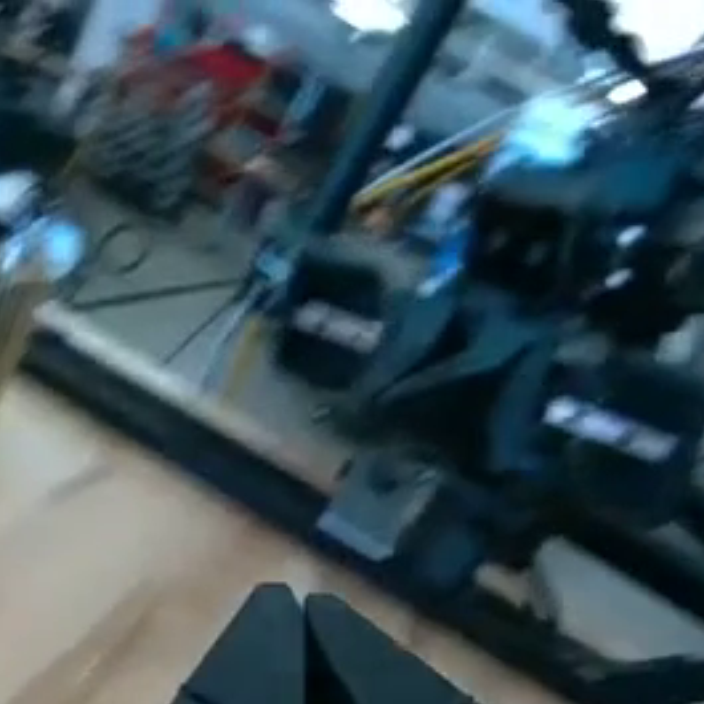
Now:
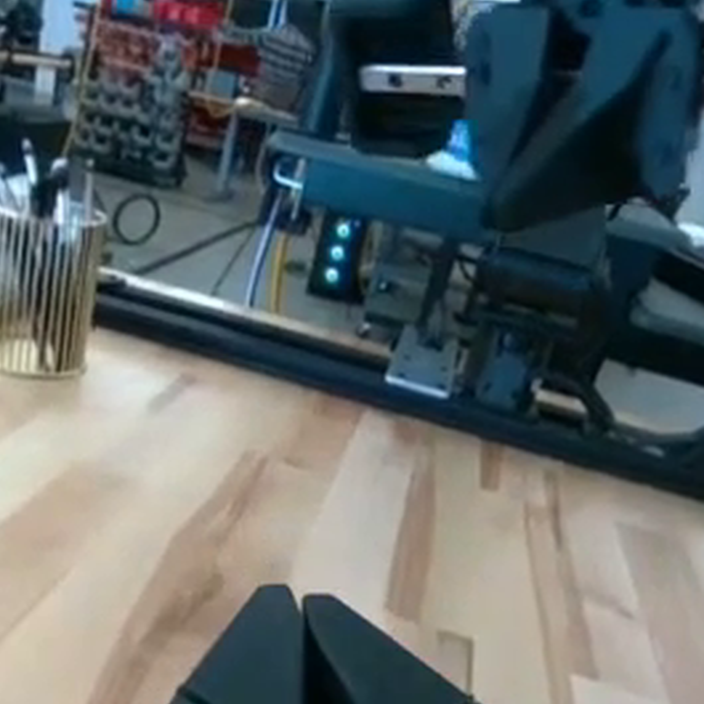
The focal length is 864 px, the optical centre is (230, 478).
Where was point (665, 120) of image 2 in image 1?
moved
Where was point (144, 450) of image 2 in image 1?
[23, 554]
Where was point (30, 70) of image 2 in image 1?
[54, 79]
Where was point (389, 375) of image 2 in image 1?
[326, 516]
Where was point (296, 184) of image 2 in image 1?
[278, 276]
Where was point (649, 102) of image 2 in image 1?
moved
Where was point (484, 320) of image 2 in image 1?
[445, 483]
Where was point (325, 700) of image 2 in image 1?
on the gripper
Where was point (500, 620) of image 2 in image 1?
out of view
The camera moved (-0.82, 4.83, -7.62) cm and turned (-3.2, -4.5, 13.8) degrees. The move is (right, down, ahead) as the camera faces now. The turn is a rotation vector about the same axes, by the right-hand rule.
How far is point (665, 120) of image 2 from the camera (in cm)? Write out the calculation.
Match in image 1: it moved, so can't triangulate
Depth by eye ~ 26.3 cm
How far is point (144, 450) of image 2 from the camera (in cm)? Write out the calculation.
Match in image 1: (23, 554)
Lens distortion: small
Without the rotation = (23, 554) rotated by (3.2, 4.5, -13.8) degrees = (112, 543)
Disparity in y = 543 - 450 = 93 px
Pixels from centre = 543 - 478 = 65 px
Depth = (focal length * move down - pixels from centre * move ahead) / disparity = (864 * 4.83 - 65 * (-7.62)) / 93 = (4173.12 - (-495.3)) / 93 = 4668.42 / 93 = 50.2 cm
